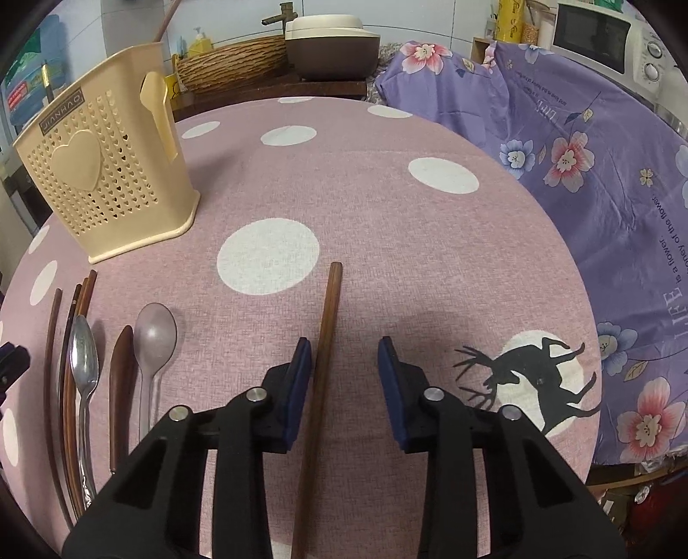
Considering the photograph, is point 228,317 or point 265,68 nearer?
point 228,317

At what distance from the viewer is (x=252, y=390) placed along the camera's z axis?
7.7cm

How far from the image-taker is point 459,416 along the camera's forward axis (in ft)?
0.212

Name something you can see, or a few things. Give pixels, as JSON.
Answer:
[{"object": "microwave", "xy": [598, 38]}, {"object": "rice cooker", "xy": [331, 43]}, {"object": "purple flower cloth", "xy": [602, 171]}]

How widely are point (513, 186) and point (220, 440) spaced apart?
306mm

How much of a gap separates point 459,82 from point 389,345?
67.8 centimetres

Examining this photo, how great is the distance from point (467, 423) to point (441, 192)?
19.7cm

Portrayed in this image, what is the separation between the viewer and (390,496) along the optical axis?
0.280ft

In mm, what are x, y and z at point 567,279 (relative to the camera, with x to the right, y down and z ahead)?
(176, 1, 153)

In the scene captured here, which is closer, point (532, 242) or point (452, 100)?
point (532, 242)

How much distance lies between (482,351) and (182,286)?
0.190 metres

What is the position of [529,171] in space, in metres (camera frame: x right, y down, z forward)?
(0.497, -0.286, 0.539)

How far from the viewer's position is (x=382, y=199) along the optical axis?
205mm

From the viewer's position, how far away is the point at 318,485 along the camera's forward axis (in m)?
0.089

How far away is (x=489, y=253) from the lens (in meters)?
0.169

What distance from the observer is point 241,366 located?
12.4 centimetres

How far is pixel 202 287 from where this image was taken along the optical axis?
0.506 feet

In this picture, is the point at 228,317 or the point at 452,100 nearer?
the point at 228,317
